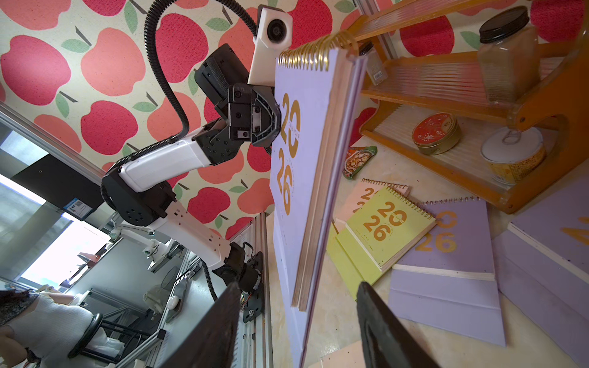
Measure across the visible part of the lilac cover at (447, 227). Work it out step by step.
Real size ≈ 12.9 cm
Edges: (445, 269), (449, 201)
Size in the image = √((449 - 445)² + (269 - 201)²) = 68 px
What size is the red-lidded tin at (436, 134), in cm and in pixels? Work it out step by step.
Real size ≈ 10.1 cm
Edges: (427, 117), (445, 151)
Size in the image = √((445 - 427)² + (151 - 117)²) = 38 px
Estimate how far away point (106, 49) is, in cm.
58.9
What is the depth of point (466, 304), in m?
0.302
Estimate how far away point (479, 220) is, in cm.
35.3
